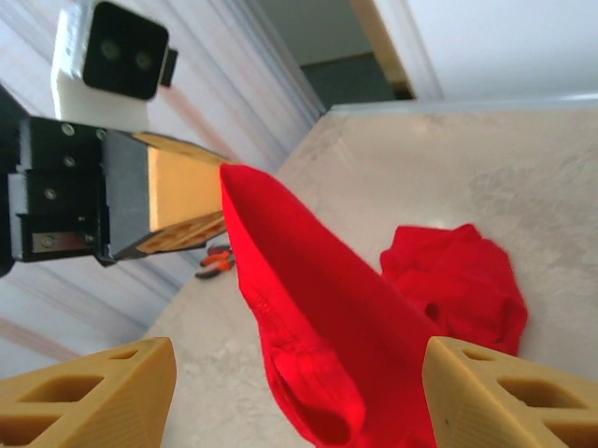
Prompt: For the point at (203,83) and the hanging t-shirt located at (318,299), how much farther from the camera is the first? Use a full sentence.
Response: Relative to the hanging t-shirt located at (318,299), the point at (203,83) is further back by 613 millimetres.

Prompt: How much distance separates the camera from the point at (87,123)? Tell me briefly.
Response: The scene depth at the point at (87,123) is 191 millimetres.

Prompt: If you stretched a string from the hanging t-shirt located at (318,299) straight to the point at (87,123), how long would it be? Use a full sentence.
Response: The vector from the hanging t-shirt located at (318,299) to the point at (87,123) has a length of 149 millimetres.

